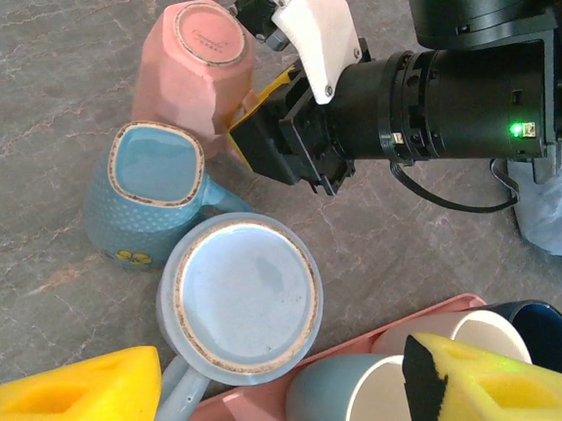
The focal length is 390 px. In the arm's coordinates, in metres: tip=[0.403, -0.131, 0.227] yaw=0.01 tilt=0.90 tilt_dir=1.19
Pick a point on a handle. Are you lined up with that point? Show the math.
Handle: at (184, 384)
Spot straight below the gripper: (178, 355)
Gap right in the picture ~ 0.006 m
Gap up in the picture ~ -0.015 m
Picture right, in the arm's axes = (cos(yaw), sin(yaw)) = (cos(0.01), sin(0.01)) = (1.000, 0.010)
Picture up, in the arm's axes = (-sin(yaw), cos(yaw)) = (-0.010, 1.000)
Move = gap right * picture right + gap up * picture up = 0.006 * (1.000, 0.010) + (-0.015) * (-0.010, 1.000) = (0.006, -0.015) m
Goal = tip + move = (0.403, -0.131) + (0.006, -0.015) = (0.409, -0.146) m
Length of the move = sqrt(0.006**2 + (-0.015)**2) = 0.016 m
Lined up (within 0.02 m)? 0.016 < 0.02, so yes
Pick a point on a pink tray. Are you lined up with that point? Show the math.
Pink tray: at (255, 406)
Spot straight below the gripper: (178, 355)
Gap right in the picture ~ 0.075 m
Gap up in the picture ~ -0.036 m
Picture right, in the arm's axes = (cos(yaw), sin(yaw)) = (cos(0.01), sin(0.01)) = (1.000, 0.010)
Picture up, in the arm's axes = (-sin(yaw), cos(yaw)) = (-0.010, 1.000)
Move = gap right * picture right + gap up * picture up = 0.075 * (1.000, 0.010) + (-0.036) * (-0.010, 1.000) = (0.075, -0.035) m
Goal = tip + move = (0.403, -0.131) + (0.075, -0.035) = (0.478, -0.166) m
Length of the move = sqrt(0.075**2 + (-0.035)**2) = 0.083 m
Lined up (within 0.02 m)? 0.083 >= 0.02, so no
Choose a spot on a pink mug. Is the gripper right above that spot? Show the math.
Pink mug: at (194, 79)
Spot straight below the gripper: (178, 355)
Gap right in the picture ~ -0.008 m (measured parallel to the ground, though from here the point appears right of the landing spot)
Gap up in the picture ~ 0.159 m
Picture right, in the arm's axes = (cos(yaw), sin(yaw)) = (cos(0.01), sin(0.01)) = (1.000, 0.010)
Picture up, in the arm's axes = (-sin(yaw), cos(yaw)) = (-0.010, 1.000)
Move = gap right * picture right + gap up * picture up = -0.008 * (1.000, 0.010) + 0.159 * (-0.010, 1.000) = (-0.010, 0.159) m
Goal = tip + move = (0.403, -0.131) + (-0.010, 0.159) = (0.393, 0.028) m
Length of the move = sqrt((-0.010)**2 + 0.159**2) = 0.159 m
Lined up (within 0.02 m)? 0.159 >= 0.02, so no
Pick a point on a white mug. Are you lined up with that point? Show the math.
White mug: at (486, 330)
Spot straight below the gripper: (178, 355)
Gap right in the picture ~ 0.216 m
Gap up in the picture ~ 0.016 m
Picture right, in the arm's axes = (cos(yaw), sin(yaw)) = (cos(0.01), sin(0.01)) = (1.000, 0.010)
Picture up, in the arm's axes = (-sin(yaw), cos(yaw)) = (-0.010, 1.000)
Move = gap right * picture right + gap up * picture up = 0.216 * (1.000, 0.010) + 0.016 * (-0.010, 1.000) = (0.216, 0.018) m
Goal = tip + move = (0.403, -0.131) + (0.216, 0.018) = (0.619, -0.113) m
Length of the move = sqrt(0.216**2 + 0.018**2) = 0.217 m
Lined up (within 0.02 m)? 0.217 >= 0.02, so no
